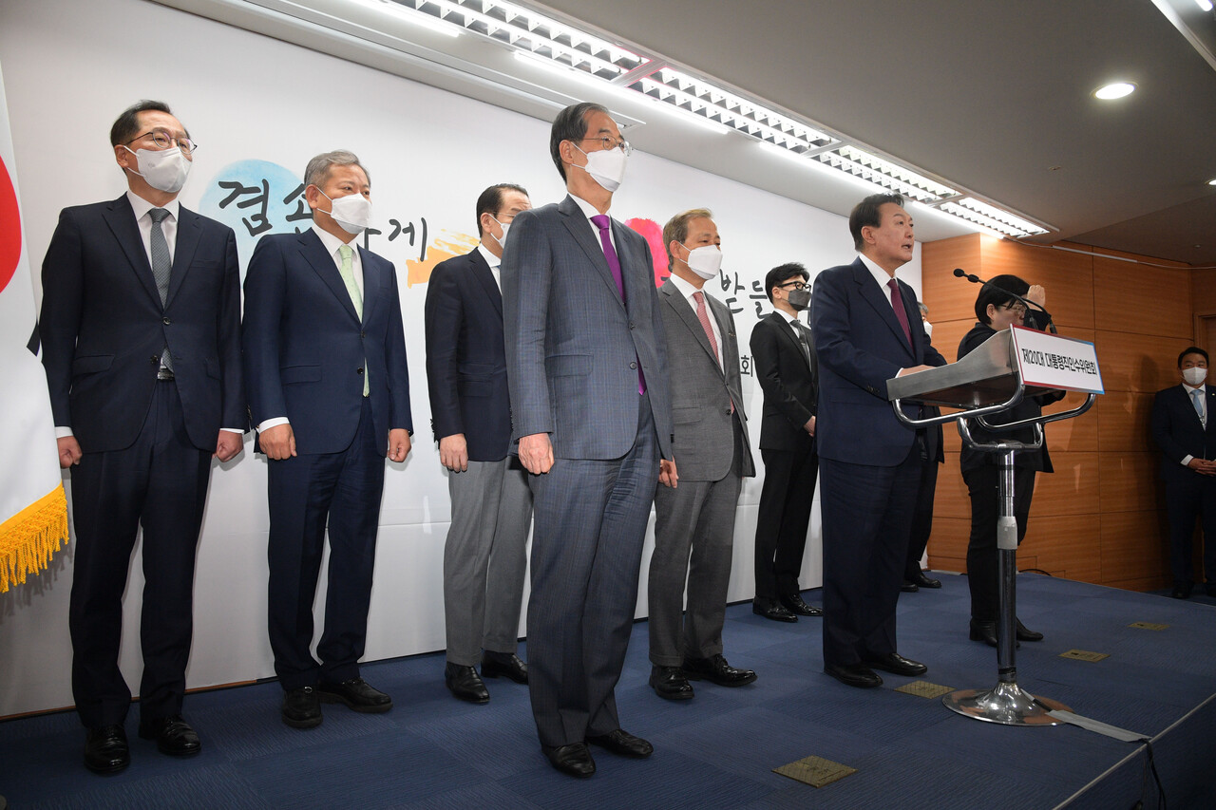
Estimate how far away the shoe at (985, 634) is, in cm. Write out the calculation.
Edges: (969, 633), (996, 633)
True size across the line of sight ≈ 11.9 cm
Apparent size = 996 − 969 = 27 px
Focal length ≈ 810 px
Depth = focal length × true size ÷ apparent size = 810 × 11.9 ÷ 27 = 357.0 cm
